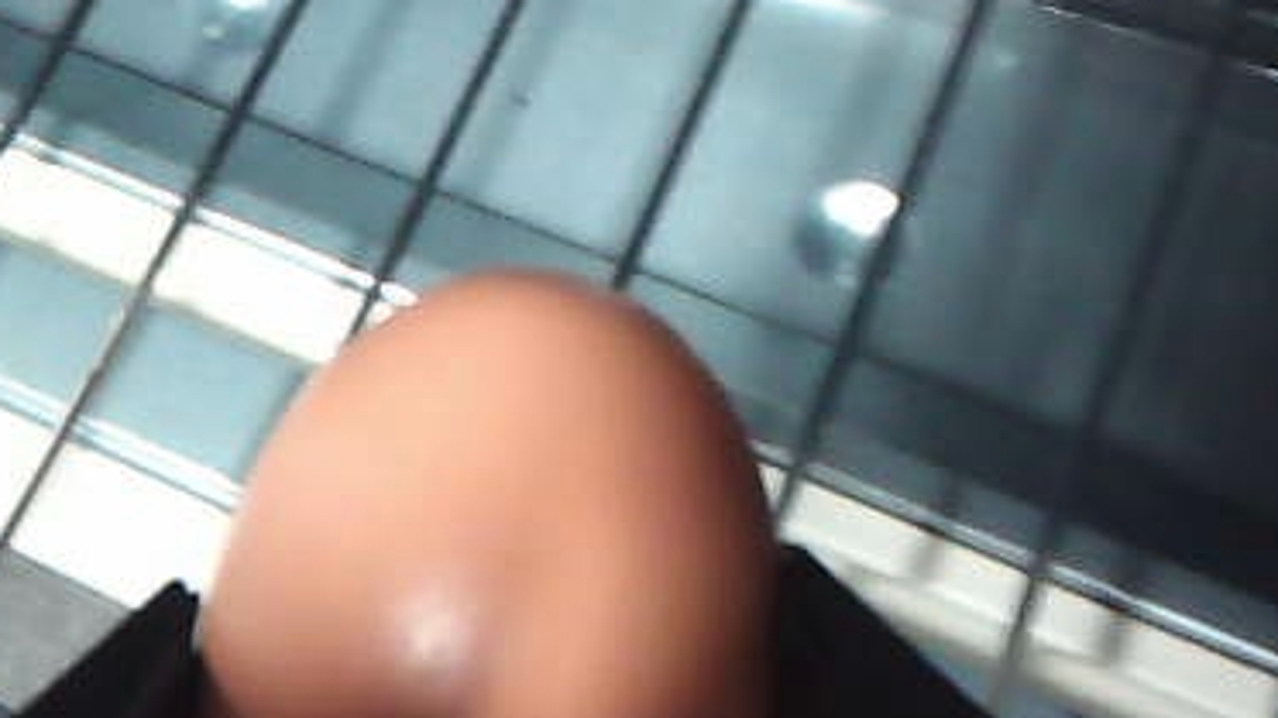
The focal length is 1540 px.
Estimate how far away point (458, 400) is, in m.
0.11
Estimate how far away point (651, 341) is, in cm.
11.6
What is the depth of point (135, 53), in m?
0.24
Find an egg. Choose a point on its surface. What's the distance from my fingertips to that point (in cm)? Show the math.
Where the fingertips would meet: at (489, 614), depth ≈ 12.3 cm
Egg: at (486, 644), depth ≈ 9.8 cm
Ahead = object depth − fingertip depth = 9.8 − 12.3 = -2.5 cm
Right of the fingertips ≈ 0.0 cm
Down from the fingertips ≈ -0.4 cm
Total distance = √(ahead² + right² + down²) = √((-2.5)² + 0.0² + (-0.4)²) = 2.5 cm
